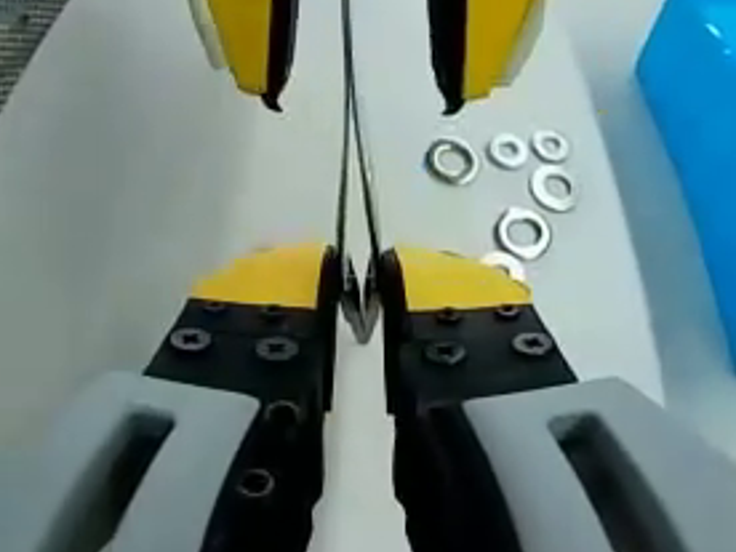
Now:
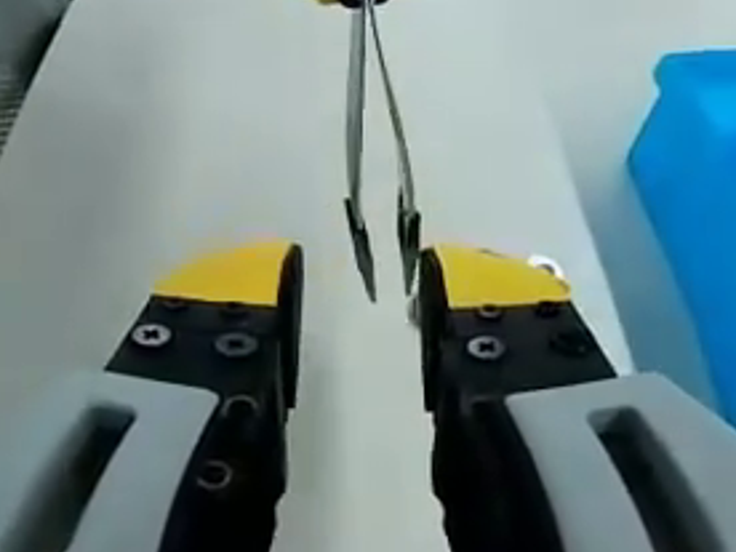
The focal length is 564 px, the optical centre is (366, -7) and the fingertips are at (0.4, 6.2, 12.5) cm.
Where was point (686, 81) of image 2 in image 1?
out of view
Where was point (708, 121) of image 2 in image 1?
[714, 41]
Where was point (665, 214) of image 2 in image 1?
[669, 120]
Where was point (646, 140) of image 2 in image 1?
[654, 47]
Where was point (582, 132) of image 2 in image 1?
[594, 35]
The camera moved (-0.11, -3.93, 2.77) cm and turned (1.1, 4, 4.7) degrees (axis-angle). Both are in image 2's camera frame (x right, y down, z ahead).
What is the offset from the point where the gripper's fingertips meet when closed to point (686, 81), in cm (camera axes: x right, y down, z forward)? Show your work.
Match in image 1: out of view, so can't triangulate
Estimated depth ≈ 17.8 cm
Right of the camera ≈ 11.5 cm
Down from the camera ≈ 3.2 cm
From the fingertips = (right, down, depth) − fingertips = (11.5, 3.2, 17.8) − (0.4, 6.2, 12.5) = (11.1, -3.0, 5.3) cm
If I closed now, would that point be between the fingertips? no
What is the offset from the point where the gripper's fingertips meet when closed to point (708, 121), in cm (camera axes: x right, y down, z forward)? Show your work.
Match in image 1: (714, 41)
Lens distortion: too large to triangulate
Estimated depth ≈ 16.1 cm
Right of the camera ≈ 11.5 cm
Down from the camera ≈ 4.3 cm
From the fingertips = (right, down, depth) − fingertips = (11.5, 4.3, 16.1) − (0.4, 6.2, 12.5) = (11.1, -1.9, 3.6) cm
If I closed now, would that point be between the fingertips? no
